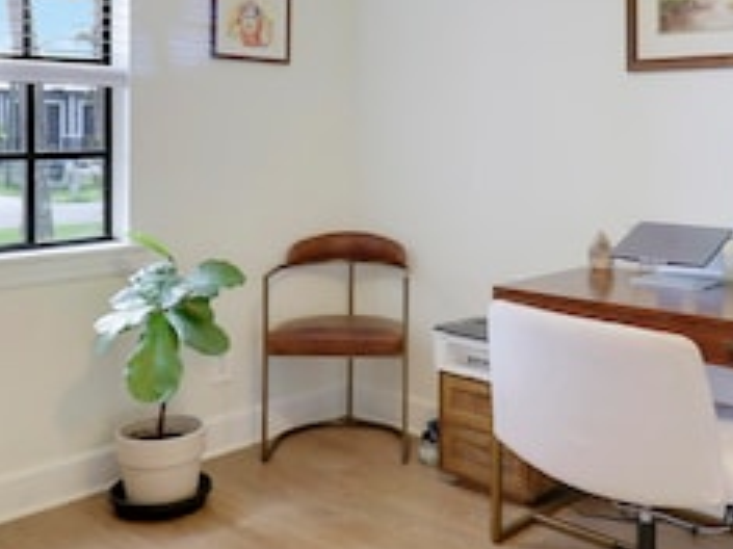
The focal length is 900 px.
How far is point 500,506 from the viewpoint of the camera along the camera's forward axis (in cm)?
304

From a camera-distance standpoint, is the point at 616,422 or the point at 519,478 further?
the point at 519,478

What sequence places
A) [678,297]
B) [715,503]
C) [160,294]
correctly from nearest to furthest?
[715,503] < [678,297] < [160,294]

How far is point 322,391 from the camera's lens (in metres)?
4.18

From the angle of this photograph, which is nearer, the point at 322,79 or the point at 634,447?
the point at 634,447

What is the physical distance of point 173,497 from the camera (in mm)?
3280

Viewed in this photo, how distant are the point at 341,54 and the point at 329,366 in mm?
1424

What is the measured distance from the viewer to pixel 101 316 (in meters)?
3.43

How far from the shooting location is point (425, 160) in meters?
3.88

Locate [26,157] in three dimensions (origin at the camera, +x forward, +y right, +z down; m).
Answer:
(3.26, -1.20, -0.43)

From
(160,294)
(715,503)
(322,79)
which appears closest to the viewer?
(715,503)

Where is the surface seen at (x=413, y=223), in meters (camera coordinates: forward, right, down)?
(3.97, 0.21, -0.24)

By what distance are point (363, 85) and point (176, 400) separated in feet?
5.22

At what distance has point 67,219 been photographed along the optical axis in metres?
3.41

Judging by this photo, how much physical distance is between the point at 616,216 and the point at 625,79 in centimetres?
50

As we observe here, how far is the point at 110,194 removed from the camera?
11.5 ft

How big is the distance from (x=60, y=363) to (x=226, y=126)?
110cm

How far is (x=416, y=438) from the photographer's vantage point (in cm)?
396

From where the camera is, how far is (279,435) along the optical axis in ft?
13.2

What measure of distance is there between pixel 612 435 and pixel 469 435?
1263 mm

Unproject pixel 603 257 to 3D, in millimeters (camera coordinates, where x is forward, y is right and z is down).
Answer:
(3039, 809, -69)

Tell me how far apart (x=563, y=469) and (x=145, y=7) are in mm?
2259
